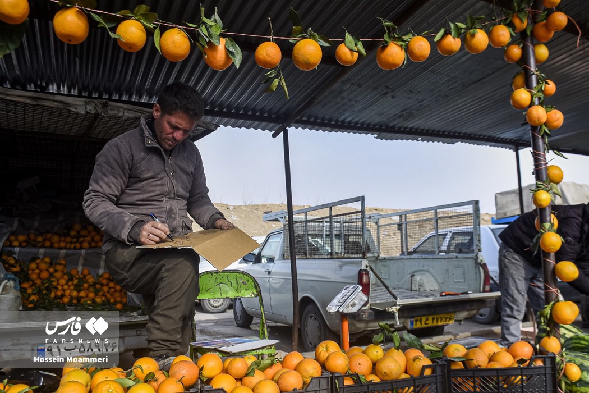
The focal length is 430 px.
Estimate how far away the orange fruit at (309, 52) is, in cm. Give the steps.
Edges: (307, 38), (307, 71)
Real size ≈ 15.3 cm
Size in the image = 71 - 38 = 33 px
Distance from the camera = focal length · real size / size in the image = 430 · 15.3 / 33 = 199.4 cm
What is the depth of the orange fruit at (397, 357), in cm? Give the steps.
Edges: (386, 351), (405, 370)
Real size ≈ 13.2 cm
Size in the image = √((405 - 386)² + (370 - 351)²) = 27 px
Distance from the camera = focal length · real size / size in the image = 430 · 13.2 / 27 = 210.2 cm
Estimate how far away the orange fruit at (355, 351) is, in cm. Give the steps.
Edges: (345, 353), (363, 349)
Real size ≈ 9.4 cm
Size in the image = √((363 - 345)² + (353 - 349)²) = 18 px
Distance from the camera = focal length · real size / size in the image = 430 · 9.4 / 18 = 224.6 cm
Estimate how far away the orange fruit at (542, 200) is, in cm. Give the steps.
Edges: (533, 199), (551, 199)
Real size ≈ 11.2 cm
Size in the image = 551 - 533 = 18 px
Distance from the camera = focal length · real size / size in the image = 430 · 11.2 / 18 = 267.6 cm
